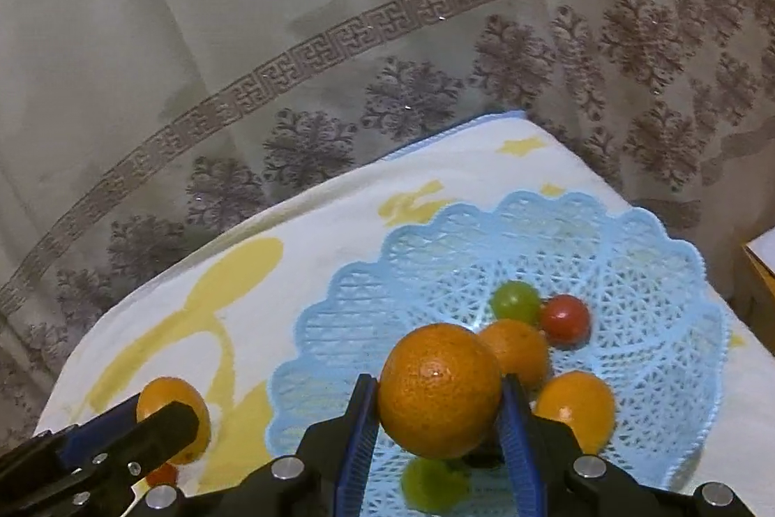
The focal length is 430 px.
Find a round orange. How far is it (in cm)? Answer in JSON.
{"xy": [441, 378], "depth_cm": 11.1}
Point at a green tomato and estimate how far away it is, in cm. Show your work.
Pixel: (515, 299)
Opposite edges: (491, 296), (540, 305)
Span in pixels = √((540 − 491)² + (305 − 296)²) = 50 px
Physical span ≈ 2.8 cm
Distance = focal length × physical span ÷ span in pixels = 430 × 2.8 ÷ 50 = 24.1 cm
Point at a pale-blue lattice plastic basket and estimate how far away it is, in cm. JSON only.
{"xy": [658, 334], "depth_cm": 18.6}
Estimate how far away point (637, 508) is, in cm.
6.3
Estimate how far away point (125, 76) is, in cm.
42.7
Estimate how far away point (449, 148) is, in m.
0.451
